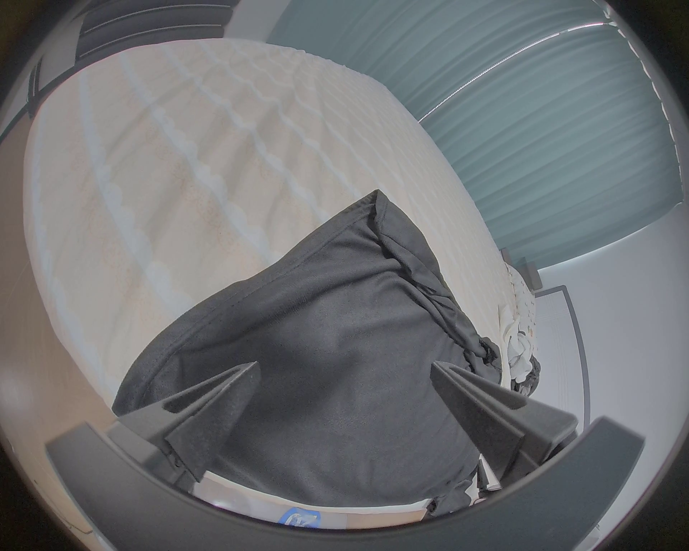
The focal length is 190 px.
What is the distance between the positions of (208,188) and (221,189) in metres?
0.011

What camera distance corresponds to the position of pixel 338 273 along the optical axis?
17.1 cm

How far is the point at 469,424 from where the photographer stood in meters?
0.051

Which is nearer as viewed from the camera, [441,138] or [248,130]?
[248,130]

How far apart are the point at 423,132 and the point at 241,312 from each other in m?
1.186

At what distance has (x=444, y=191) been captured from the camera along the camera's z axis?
1.790 feet

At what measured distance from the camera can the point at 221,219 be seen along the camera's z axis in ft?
0.415

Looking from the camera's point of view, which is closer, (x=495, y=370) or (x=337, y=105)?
(x=337, y=105)

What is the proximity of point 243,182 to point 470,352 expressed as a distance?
0.432 meters

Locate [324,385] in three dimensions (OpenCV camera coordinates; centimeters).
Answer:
(-1.5, 8.7, 13.3)

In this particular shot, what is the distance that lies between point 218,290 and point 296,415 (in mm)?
105

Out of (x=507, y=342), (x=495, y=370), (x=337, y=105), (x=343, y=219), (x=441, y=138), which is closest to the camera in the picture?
(x=343, y=219)

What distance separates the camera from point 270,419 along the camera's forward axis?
0.101 metres

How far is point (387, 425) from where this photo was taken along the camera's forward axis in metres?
0.153

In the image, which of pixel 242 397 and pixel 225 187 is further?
pixel 225 187

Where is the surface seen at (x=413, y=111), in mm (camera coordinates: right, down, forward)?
(516, -1198, 1032)

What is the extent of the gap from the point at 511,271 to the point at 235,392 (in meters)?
1.674

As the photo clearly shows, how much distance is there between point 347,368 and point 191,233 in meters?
0.164

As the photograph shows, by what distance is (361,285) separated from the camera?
0.616 ft

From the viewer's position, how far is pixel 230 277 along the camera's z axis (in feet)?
0.399

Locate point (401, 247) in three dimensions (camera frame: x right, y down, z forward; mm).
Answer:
(72, -35, 224)

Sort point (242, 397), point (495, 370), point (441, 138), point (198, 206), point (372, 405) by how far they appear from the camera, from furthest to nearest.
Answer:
point (441, 138)
point (495, 370)
point (372, 405)
point (198, 206)
point (242, 397)

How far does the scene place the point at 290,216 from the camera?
6.62 inches
